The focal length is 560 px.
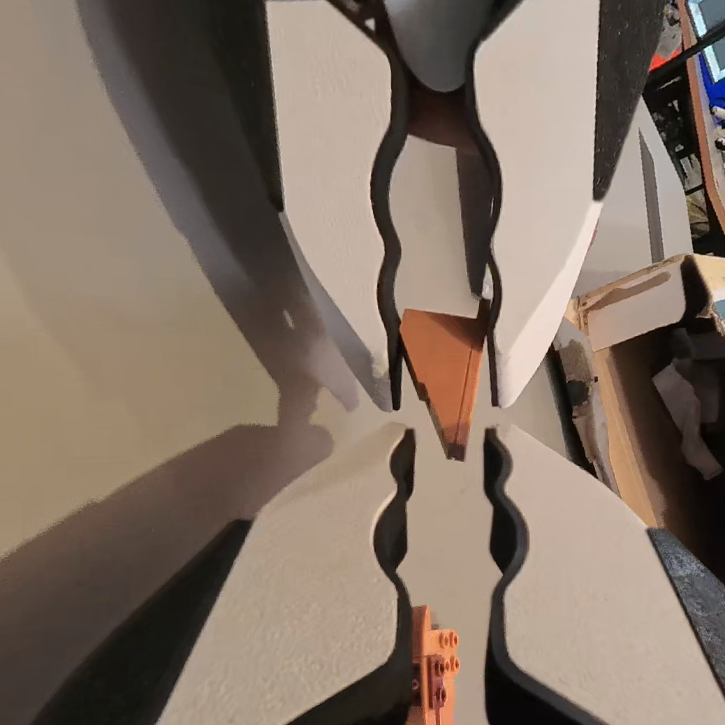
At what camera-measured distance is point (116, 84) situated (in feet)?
0.581

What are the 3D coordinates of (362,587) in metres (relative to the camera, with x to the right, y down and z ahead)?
(0.000, 0.033, 0.078)

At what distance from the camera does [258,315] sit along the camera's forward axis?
183mm

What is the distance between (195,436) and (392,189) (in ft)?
0.493

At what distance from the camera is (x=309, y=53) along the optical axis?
0.455ft

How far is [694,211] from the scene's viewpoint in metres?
4.320

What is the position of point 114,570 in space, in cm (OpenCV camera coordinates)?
(-5.4, 4.8, 12.9)

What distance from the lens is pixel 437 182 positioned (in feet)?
0.948

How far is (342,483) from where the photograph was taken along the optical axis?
0.104 metres

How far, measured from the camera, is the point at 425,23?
0.157 metres

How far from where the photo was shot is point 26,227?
0.478ft

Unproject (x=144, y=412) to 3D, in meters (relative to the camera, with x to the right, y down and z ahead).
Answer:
(-0.051, 0.014, 0.147)

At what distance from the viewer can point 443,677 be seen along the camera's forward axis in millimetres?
165
